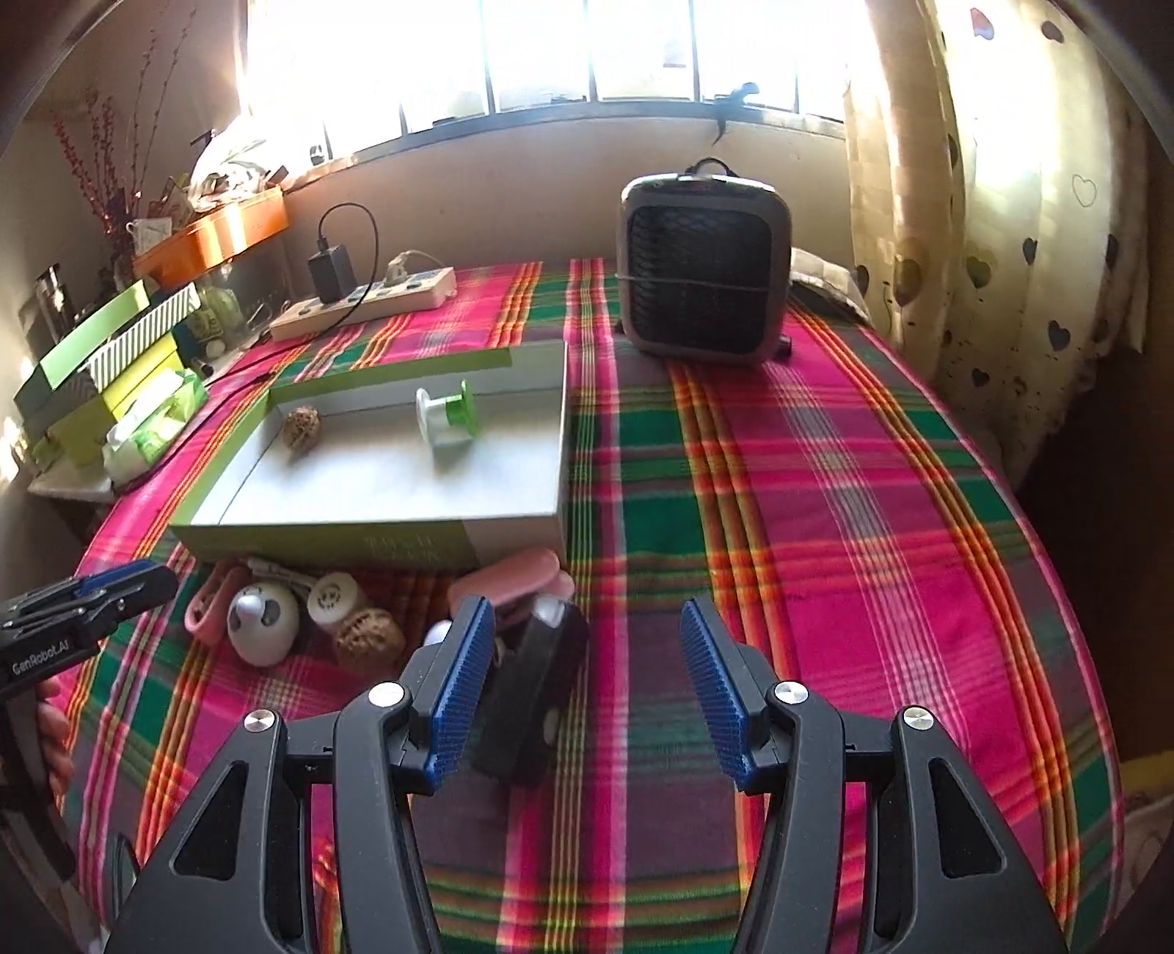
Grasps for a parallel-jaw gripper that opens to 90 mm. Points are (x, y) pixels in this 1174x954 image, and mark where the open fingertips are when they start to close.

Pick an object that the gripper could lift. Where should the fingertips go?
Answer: [[394, 434], [510, 414]]

